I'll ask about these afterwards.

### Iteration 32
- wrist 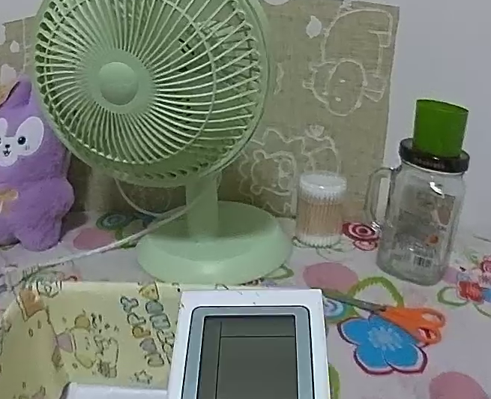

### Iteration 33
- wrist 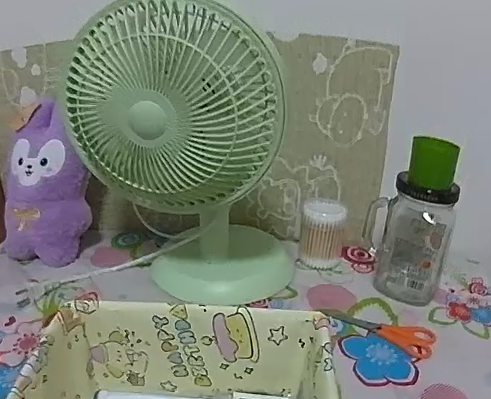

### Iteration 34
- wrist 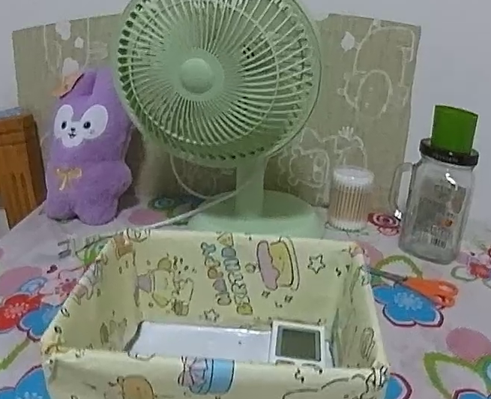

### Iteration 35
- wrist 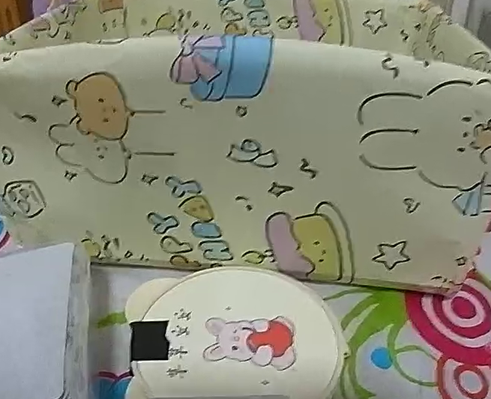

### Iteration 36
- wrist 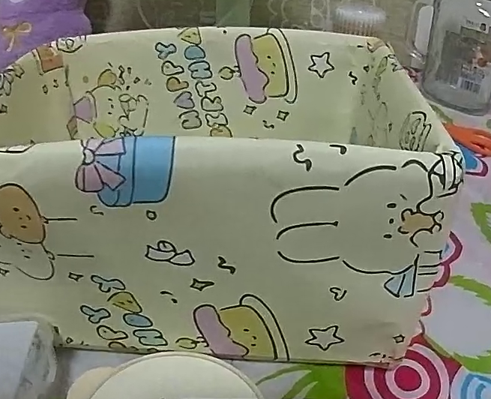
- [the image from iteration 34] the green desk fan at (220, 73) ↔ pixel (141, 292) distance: 8 in.
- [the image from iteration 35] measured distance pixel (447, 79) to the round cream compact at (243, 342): 4 in.
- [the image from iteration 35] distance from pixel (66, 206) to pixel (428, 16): 8 in.
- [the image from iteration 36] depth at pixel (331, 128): 11 in.
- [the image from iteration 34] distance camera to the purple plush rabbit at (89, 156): 24 in.
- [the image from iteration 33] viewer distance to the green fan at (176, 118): 15 in.
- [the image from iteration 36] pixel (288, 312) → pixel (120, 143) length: 3 in.
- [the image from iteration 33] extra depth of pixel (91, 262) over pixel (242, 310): 10 in.
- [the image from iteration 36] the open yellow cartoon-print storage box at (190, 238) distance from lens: 5 in.
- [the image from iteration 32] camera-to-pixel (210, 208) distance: 20 in.
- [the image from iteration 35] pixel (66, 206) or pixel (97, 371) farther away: Pixel (66, 206).
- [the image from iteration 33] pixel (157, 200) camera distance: 18 in.
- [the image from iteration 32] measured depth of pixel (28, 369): 10 in.
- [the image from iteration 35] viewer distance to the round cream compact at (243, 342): 6 in.
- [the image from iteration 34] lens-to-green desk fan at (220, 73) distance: 17 in.
